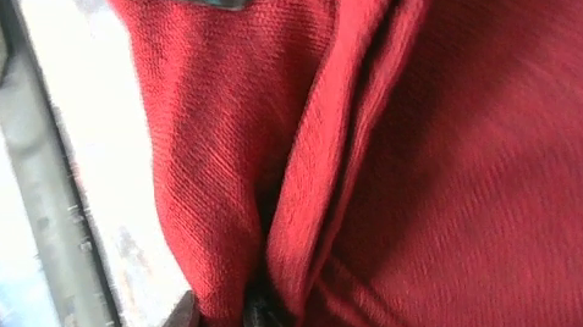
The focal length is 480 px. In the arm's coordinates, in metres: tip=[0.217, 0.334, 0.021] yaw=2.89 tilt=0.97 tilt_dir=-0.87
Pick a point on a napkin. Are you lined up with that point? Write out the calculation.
Napkin: pixel (428, 187)
Going straight down, the gripper lands at: (258, 289)
Offset right in the image ≈ 0.056 m
Offset up in the image ≈ 0.047 m
Image right, in the arm's axes = (cos(yaw), sin(yaw)) = (cos(2.89), sin(2.89)) = (-0.969, 0.249)
Image up, in the arm's axes = (-sin(yaw), cos(yaw)) = (-0.249, -0.969)
Move = offset right × image right + offset up × image up = 0.056 × (-0.969, 0.249) + 0.047 × (-0.249, -0.969) = (-0.066, -0.032) m
New position = tip + move = (0.217, 0.334) + (-0.066, -0.032) = (0.151, 0.302) m
Distance to move = √((-0.066)² + (-0.032)²) = 0.073 m
Lined up (within 0.02 m)? 0.073 ≥ 0.02, so no
